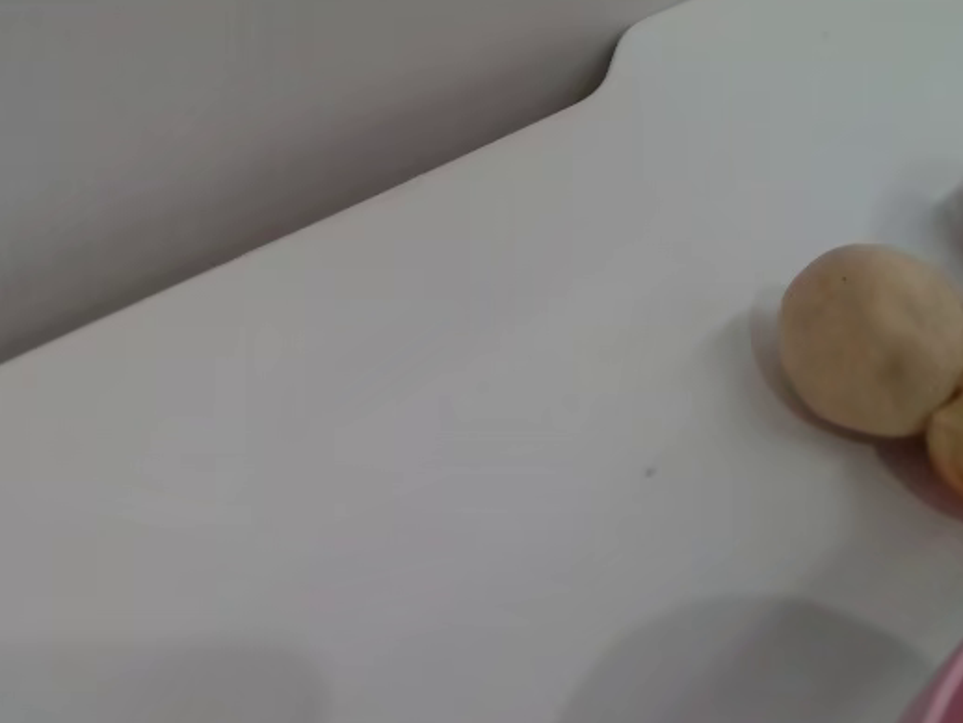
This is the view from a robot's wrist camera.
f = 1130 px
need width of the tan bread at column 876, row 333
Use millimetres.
60 mm.
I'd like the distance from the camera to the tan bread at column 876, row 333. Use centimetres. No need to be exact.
35 cm.
